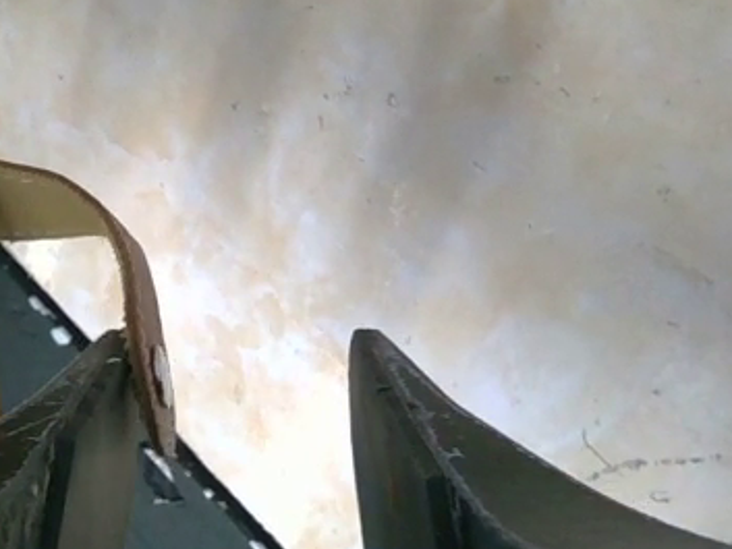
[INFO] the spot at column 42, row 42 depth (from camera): 0.294m
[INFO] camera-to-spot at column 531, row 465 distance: 0.094m
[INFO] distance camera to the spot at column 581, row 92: 0.185m
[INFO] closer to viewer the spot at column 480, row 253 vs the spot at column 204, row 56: The spot at column 480, row 253
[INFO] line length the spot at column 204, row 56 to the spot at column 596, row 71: 0.115m
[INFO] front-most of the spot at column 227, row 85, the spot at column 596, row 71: The spot at column 596, row 71
